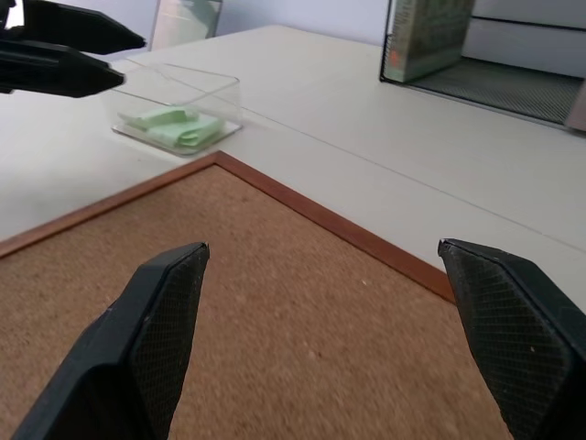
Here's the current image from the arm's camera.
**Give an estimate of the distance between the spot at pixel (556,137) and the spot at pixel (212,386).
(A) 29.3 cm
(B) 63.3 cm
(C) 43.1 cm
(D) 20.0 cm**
(C) 43.1 cm

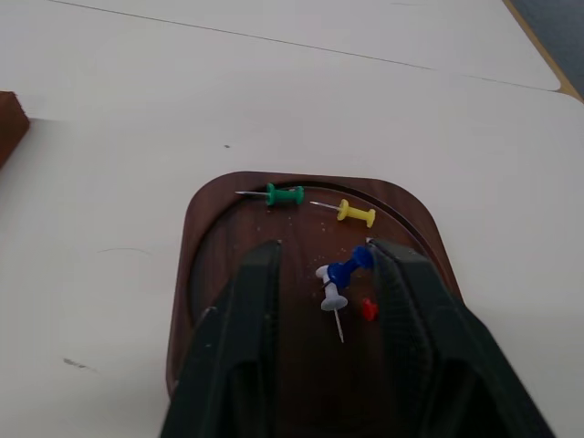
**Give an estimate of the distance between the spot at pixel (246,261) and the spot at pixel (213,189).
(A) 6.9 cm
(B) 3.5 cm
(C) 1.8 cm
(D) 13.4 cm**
(A) 6.9 cm

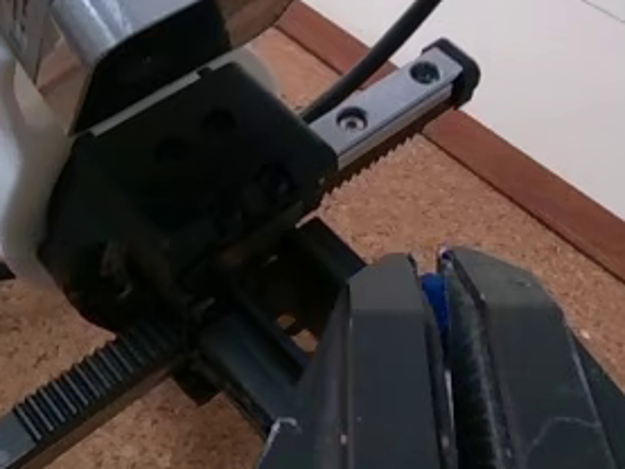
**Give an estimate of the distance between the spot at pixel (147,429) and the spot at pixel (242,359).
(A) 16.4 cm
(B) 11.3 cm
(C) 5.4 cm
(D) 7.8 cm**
(D) 7.8 cm

